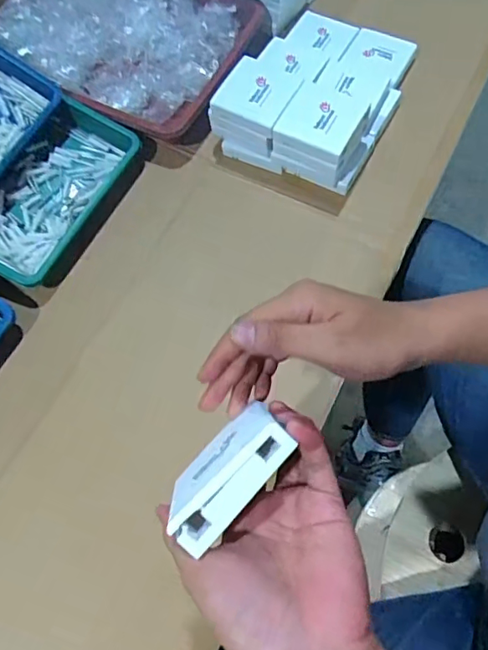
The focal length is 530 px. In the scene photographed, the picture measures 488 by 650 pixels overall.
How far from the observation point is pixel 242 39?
2.374ft

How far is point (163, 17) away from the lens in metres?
0.703

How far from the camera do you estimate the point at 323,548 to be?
298 mm

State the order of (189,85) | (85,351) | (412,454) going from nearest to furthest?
(85,351) < (189,85) < (412,454)

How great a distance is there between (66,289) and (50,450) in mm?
179

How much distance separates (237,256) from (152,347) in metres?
0.147

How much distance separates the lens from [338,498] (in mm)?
317

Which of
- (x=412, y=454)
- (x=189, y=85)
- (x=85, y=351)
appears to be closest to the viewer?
(x=85, y=351)

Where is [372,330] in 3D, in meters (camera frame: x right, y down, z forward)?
(0.081, 0.003, 0.331)

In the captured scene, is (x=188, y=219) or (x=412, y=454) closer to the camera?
(x=188, y=219)

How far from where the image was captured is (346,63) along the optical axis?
65.0 centimetres

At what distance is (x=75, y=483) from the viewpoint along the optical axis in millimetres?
591

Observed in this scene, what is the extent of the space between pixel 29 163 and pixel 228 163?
24.7cm

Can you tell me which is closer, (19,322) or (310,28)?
(19,322)

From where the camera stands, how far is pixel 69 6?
2.249ft

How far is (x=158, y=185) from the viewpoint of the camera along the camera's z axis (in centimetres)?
64.6

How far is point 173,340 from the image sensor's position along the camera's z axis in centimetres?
62.0

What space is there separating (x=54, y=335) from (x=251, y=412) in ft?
1.075

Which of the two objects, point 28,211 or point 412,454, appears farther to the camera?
point 412,454

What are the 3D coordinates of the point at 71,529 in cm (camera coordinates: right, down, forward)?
(-18.2, 21.5, 57.5)

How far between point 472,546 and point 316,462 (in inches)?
14.03

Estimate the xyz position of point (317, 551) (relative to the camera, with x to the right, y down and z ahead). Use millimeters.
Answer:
(40, 123, 296)

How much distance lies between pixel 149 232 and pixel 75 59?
0.880ft
